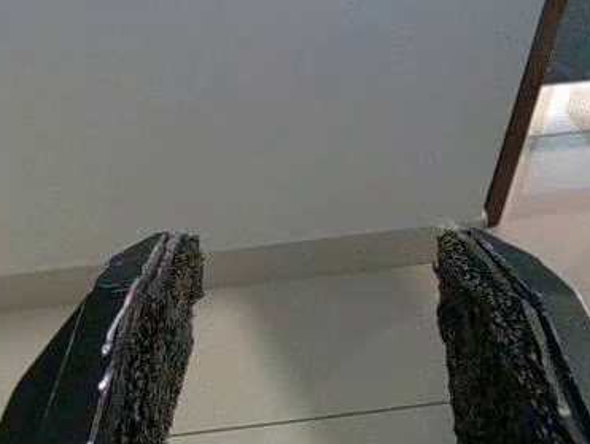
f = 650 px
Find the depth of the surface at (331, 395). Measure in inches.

about 37.7 in

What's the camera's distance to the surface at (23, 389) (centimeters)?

about 7.5 cm

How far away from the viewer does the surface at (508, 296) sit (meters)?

about 0.088 m

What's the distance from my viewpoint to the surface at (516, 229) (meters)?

about 1.173 m

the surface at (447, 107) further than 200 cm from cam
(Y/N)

N

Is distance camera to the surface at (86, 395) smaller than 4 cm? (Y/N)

N

